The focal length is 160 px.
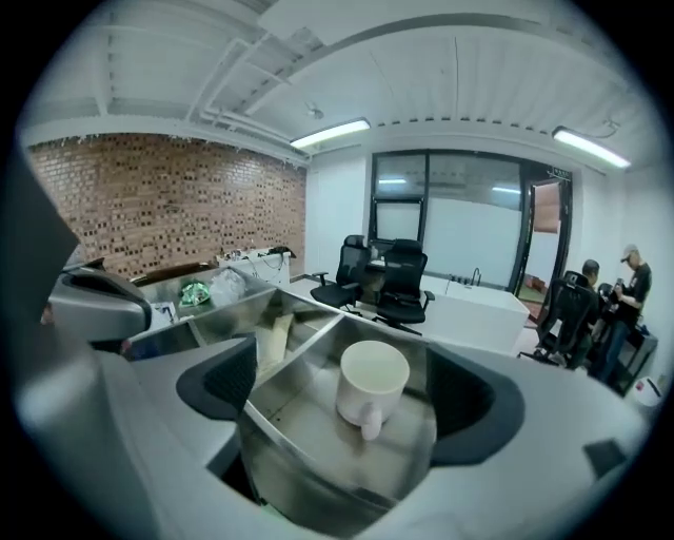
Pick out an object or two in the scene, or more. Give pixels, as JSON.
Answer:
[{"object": "mug", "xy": [372, 383]}]

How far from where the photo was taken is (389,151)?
236.8 cm

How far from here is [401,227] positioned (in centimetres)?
262.9

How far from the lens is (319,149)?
8.390 ft

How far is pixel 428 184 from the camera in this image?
2180 mm

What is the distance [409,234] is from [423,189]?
798mm

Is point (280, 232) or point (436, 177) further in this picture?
point (280, 232)

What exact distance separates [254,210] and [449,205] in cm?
311.2

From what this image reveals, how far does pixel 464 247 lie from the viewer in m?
2.083

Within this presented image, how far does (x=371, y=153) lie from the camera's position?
2.468m

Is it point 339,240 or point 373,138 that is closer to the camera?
point 373,138

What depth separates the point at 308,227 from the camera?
3.263 metres

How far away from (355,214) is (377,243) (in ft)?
2.261

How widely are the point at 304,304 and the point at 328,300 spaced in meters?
1.443

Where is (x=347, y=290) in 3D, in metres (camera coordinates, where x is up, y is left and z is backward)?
(-0.307, -0.105, -2.004)

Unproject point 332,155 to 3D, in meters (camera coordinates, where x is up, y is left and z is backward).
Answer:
(2.110, 0.125, -2.643)

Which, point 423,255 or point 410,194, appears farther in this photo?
point 410,194

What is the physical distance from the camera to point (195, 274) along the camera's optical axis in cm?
45.2
